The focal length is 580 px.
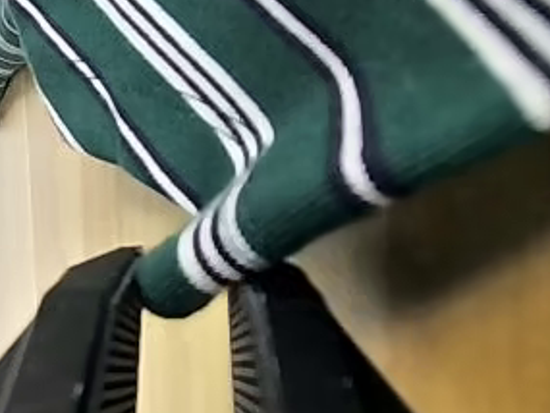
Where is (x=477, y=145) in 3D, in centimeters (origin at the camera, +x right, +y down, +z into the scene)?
(2.2, -0.7, 7.1)

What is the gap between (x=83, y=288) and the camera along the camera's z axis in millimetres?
76

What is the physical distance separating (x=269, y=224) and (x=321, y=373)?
21mm

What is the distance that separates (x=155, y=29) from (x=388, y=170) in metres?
0.060

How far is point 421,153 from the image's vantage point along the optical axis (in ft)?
0.238

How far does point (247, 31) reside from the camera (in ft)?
0.313

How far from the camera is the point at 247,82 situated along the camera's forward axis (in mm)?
96

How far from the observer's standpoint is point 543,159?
0.086m

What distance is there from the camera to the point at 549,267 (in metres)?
0.086

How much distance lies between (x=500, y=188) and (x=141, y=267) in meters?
0.053

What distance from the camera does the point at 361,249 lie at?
0.347 feet

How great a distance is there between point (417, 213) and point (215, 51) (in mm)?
43

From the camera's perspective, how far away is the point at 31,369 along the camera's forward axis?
0.202 ft

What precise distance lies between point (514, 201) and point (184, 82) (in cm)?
5.8

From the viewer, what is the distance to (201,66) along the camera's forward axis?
0.341 ft

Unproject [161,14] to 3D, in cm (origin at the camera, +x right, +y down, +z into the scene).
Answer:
(-2.2, -3.7, 10.9)

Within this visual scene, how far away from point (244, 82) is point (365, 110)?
0.026 m

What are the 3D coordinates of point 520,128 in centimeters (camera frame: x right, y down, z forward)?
(2.8, -0.9, 7.3)
